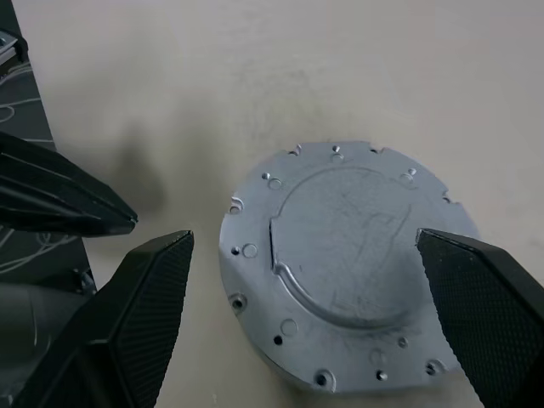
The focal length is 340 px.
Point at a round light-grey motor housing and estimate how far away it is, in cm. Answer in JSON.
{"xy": [325, 282], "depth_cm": 10.0}
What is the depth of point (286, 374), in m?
0.093
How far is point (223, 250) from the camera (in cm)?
10.6
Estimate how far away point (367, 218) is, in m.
0.113
